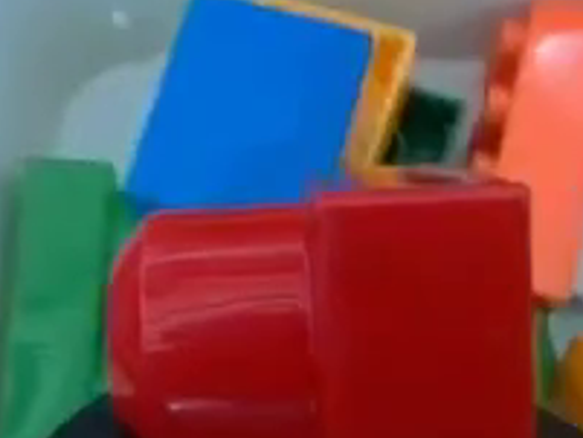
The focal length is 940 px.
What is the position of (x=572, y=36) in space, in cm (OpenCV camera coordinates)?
(5.7, -3.7, 20.0)

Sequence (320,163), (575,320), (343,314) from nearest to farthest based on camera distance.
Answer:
1. (343,314)
2. (320,163)
3. (575,320)

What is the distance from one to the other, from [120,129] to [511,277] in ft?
0.546

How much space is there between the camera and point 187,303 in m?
0.086

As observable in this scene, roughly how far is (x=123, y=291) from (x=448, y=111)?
0.134 m

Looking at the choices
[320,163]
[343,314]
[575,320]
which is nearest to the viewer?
[343,314]

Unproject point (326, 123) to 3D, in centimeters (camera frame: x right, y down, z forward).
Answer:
(0.6, -1.8, 17.9)

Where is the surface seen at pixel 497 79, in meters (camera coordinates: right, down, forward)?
(0.043, -0.029, 0.205)

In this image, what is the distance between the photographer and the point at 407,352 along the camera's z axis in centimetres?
8.0

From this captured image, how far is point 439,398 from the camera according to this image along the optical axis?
80 mm

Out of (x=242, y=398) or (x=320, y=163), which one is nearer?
(x=242, y=398)

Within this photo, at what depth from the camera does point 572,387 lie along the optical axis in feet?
0.599

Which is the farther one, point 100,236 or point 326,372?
point 100,236

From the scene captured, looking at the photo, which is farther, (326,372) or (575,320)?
(575,320)

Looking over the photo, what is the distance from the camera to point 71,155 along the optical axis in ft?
0.753

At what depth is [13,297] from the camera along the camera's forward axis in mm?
190

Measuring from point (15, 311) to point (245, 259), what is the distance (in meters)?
0.115

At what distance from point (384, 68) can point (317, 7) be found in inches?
1.22

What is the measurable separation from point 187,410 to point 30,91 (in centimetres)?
14.1

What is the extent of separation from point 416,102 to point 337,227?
0.135m

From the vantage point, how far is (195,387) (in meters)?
0.085

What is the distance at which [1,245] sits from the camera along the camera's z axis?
19.3cm

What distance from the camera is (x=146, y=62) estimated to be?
236 millimetres
